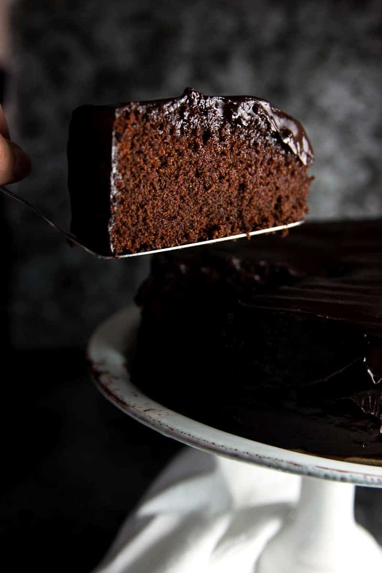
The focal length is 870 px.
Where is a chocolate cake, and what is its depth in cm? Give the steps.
Position in the image: (183, 171)
Edges: (69, 183), (312, 157)
Size in the image = √((312 − 69)² + (183 − 157)²) = 244 px
Actual size ≈ 11.0 cm
Distance = focal length × actual size ÷ size in the image = 870 × 11.0 ÷ 244 = 39.2 cm
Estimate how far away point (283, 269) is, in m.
0.457
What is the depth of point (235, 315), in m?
0.392
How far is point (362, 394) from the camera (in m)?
0.368
